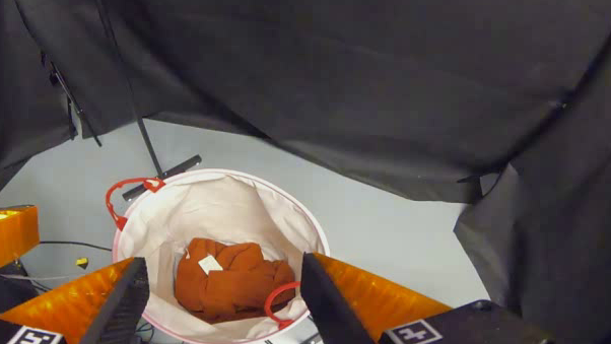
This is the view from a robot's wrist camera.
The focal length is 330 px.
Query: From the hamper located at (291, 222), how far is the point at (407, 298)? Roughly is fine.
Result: Roughly 51 centimeters.
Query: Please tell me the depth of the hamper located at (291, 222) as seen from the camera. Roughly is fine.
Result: Roughly 61 centimeters.
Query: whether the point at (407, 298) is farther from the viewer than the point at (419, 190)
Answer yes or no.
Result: No.
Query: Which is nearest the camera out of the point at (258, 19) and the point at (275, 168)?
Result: The point at (258, 19).
